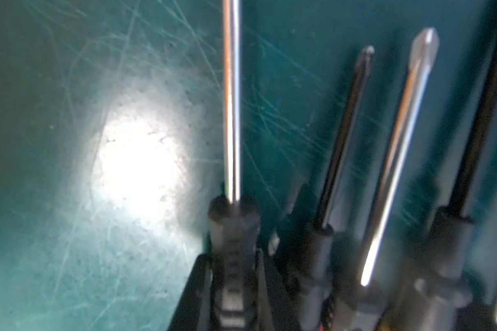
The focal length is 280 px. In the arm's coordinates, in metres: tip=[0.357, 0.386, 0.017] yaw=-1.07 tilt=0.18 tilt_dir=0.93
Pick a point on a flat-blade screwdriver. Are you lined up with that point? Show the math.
Flat-blade screwdriver: at (230, 55)
Going straight down, the gripper lands at: (222, 282)
Error right in the image ≈ 0.002 m
Error up in the image ≈ 0.072 m
Image right, in the arm's axes = (cos(yaw), sin(yaw)) = (cos(-1.07), sin(-1.07)) = (0.480, -0.877)
Image up, in the arm's axes = (-sin(yaw), cos(yaw)) = (0.877, 0.480)
Move = error right × image right + error up × image up = 0.002 × (0.480, -0.877) + 0.072 × (0.877, 0.480) = (0.064, 0.033) m
Goal = tip + move = (0.357, 0.386) + (0.064, 0.033) = (0.421, 0.419) m
Length of the move = √(0.064² + 0.033²) = 0.072 m
Lined up (within 0.02 m)? 0.072 ≥ 0.02, so no
